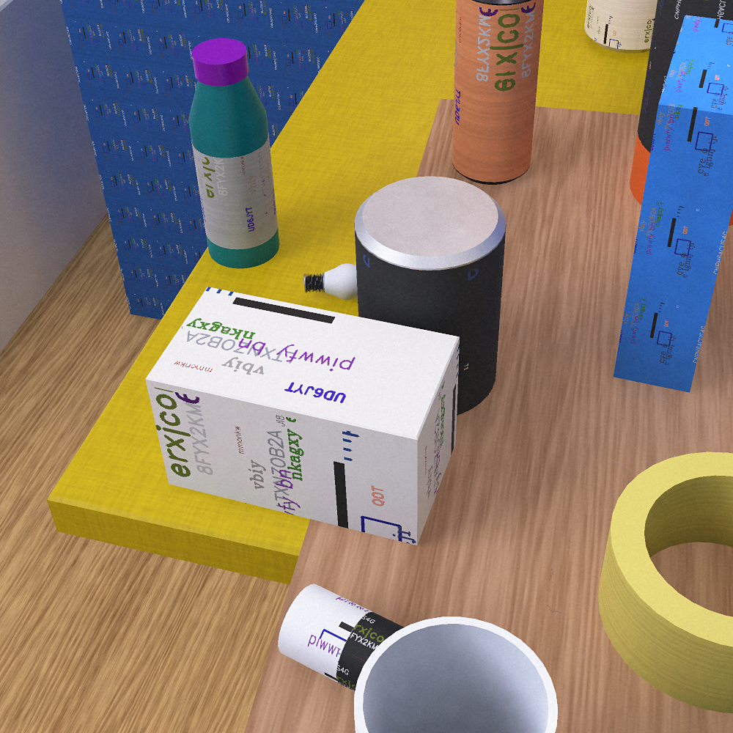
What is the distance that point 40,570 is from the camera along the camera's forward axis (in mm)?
1613

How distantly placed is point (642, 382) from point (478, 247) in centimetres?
14.5

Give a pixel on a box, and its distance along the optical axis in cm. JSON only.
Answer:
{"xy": [308, 412], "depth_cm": 51.1}

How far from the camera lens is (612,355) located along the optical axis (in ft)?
2.108

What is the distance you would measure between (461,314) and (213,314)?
0.397 ft

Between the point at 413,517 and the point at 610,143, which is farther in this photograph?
the point at 610,143

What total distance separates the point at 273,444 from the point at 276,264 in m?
0.205

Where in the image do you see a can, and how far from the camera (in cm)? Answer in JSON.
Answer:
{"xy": [436, 269], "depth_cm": 53.4}

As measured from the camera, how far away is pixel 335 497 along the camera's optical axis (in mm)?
544

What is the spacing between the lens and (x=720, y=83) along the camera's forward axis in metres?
0.522

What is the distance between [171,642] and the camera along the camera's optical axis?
1522 mm

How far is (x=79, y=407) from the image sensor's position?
1.848m

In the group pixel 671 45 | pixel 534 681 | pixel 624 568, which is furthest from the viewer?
pixel 671 45

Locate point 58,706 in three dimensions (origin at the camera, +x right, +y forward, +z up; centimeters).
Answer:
(-39.1, 145.7, -43.2)

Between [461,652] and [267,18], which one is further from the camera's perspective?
[267,18]

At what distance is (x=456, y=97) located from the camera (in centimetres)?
73.8

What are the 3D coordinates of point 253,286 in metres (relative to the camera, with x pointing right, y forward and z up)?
(-0.069, 0.696, 0.048)

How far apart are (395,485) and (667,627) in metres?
0.134

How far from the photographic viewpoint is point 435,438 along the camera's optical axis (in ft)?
1.763
